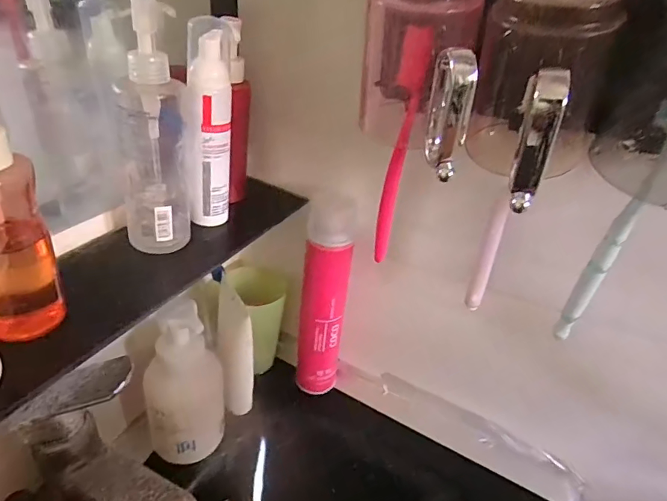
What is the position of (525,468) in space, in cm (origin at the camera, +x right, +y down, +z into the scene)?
(22.1, 25.0, 53.5)

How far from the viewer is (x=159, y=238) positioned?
0.382 meters

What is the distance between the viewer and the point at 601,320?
0.429 meters

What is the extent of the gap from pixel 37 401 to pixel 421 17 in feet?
1.220

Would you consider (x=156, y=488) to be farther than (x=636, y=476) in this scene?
No

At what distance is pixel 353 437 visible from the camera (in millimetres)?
565

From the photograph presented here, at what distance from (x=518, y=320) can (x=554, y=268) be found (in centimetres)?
8.4

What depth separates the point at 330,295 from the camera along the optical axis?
51.5 centimetres

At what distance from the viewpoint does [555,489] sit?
1.727 feet

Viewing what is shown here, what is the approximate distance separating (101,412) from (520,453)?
1.533ft

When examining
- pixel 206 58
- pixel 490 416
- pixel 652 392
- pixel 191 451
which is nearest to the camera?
pixel 206 58

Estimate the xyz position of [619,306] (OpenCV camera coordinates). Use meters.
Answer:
(0.250, 0.049, 0.408)

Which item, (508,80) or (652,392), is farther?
(652,392)

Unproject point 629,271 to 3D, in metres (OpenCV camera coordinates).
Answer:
(0.244, 0.017, 0.382)

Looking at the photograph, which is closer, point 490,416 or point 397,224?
point 397,224

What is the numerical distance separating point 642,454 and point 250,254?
488 millimetres

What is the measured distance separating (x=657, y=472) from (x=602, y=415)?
3.19 inches

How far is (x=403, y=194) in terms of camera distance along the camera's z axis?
1.518ft

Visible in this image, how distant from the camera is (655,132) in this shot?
0.931 feet

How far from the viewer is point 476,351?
53.6 centimetres

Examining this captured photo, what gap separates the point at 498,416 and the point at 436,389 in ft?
0.248

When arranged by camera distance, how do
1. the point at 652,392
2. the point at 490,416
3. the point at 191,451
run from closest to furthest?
the point at 652,392
the point at 191,451
the point at 490,416

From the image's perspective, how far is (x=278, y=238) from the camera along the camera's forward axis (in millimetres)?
581
